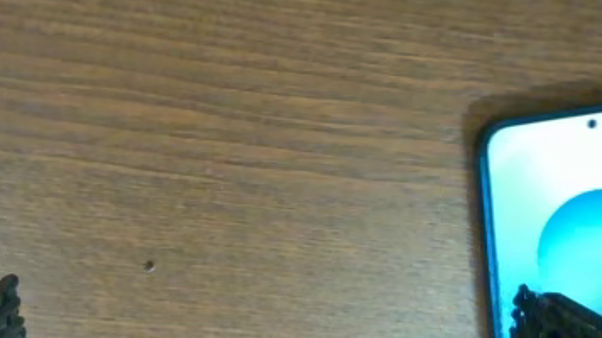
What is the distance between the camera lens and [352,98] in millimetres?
183

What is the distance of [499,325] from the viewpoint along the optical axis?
0.658 feet

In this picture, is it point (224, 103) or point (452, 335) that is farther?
point (452, 335)

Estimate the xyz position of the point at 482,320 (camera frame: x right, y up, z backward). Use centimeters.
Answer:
(6.6, -5.4, -20.6)

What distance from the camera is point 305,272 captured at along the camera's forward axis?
0.195m

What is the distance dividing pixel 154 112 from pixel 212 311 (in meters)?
0.072

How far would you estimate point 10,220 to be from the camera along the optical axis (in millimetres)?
180

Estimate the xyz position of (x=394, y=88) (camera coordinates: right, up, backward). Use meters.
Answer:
(0.031, 0.027, -0.184)

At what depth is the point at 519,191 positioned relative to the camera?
0.188 m

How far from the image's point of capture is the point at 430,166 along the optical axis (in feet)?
0.628

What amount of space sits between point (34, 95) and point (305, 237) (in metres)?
0.101

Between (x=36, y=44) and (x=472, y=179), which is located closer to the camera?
(x=36, y=44)

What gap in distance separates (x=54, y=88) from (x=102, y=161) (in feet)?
0.091

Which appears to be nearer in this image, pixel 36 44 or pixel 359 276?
pixel 36 44

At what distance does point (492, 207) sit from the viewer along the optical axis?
0.189 metres

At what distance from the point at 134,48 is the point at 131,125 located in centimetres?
2.5

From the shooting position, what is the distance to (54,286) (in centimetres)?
18.6

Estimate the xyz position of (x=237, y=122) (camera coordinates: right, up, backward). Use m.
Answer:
(-0.021, 0.016, -0.181)

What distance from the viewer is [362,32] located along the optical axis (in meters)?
0.179

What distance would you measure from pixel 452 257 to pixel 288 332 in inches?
2.51
